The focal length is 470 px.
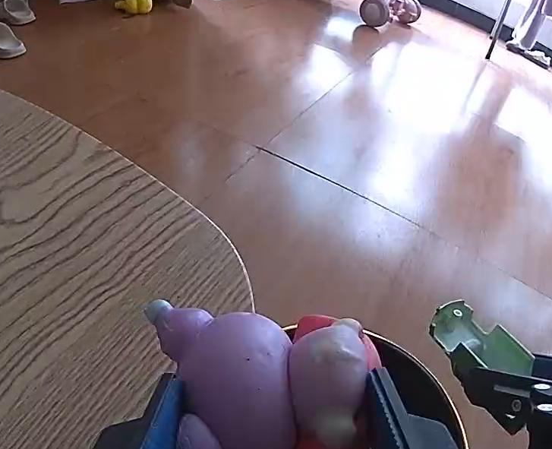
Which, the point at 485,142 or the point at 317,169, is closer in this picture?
the point at 317,169

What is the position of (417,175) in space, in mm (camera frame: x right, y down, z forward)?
(361, -130, 1151)

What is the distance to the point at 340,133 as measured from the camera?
1.216 m

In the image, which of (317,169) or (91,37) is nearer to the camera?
(317,169)

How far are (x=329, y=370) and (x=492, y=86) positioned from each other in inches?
82.58

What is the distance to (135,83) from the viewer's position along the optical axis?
121.9 centimetres

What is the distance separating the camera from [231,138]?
109.6 centimetres

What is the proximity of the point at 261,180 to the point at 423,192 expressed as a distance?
40.2cm

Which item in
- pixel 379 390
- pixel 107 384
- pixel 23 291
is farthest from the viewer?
pixel 23 291

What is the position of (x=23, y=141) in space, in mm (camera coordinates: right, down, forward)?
(-158, -55, 261)

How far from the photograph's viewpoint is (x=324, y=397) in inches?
4.32

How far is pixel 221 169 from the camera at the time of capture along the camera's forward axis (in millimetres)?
1003

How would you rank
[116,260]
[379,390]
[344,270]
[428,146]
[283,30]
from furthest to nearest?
1. [283,30]
2. [428,146]
3. [344,270]
4. [116,260]
5. [379,390]

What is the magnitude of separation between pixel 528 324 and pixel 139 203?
2.875 feet

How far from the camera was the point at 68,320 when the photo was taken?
0.591 ft

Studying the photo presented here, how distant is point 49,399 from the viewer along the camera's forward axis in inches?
6.04

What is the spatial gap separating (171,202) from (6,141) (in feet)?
0.404

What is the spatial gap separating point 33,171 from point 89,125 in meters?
0.874

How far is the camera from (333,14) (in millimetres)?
2069

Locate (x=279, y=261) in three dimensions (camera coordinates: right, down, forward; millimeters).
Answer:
(6, 66, 836)

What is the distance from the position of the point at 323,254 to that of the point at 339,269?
4.5 centimetres

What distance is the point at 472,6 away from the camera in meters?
2.624

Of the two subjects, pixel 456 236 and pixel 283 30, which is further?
pixel 283 30
